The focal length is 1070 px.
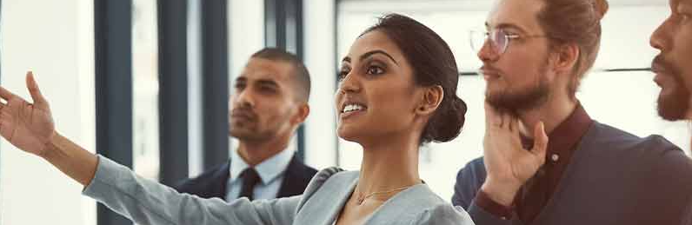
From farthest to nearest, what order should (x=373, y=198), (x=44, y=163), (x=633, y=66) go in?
1. (x=633, y=66)
2. (x=44, y=163)
3. (x=373, y=198)

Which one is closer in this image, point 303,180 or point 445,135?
point 445,135

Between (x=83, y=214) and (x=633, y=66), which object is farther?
(x=633, y=66)

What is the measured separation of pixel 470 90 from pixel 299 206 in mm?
8440

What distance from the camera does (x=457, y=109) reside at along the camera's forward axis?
2134 millimetres

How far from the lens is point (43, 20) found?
277cm

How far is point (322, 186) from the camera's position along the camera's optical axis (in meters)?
2.18

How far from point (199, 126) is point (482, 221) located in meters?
3.27

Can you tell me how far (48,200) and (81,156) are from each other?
0.77 m

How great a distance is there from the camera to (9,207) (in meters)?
2.59

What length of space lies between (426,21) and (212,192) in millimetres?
7370

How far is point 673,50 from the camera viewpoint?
4.01 ft

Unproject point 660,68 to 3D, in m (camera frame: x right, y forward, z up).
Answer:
(0.41, 1.44, 0.06)

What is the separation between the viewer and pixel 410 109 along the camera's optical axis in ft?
6.72

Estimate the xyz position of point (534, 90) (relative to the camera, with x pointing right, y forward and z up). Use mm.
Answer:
(370, 2162, 43)

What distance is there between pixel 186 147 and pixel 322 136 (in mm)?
5021

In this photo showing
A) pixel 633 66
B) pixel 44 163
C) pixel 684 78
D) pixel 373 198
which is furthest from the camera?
pixel 633 66

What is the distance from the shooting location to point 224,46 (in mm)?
5265

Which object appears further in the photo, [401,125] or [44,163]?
[44,163]

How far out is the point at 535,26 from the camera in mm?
2164

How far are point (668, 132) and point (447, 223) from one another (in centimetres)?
818

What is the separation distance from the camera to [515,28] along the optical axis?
2.16 meters

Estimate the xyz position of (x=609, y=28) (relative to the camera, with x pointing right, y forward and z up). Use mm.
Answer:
(2472, 10351, 791)
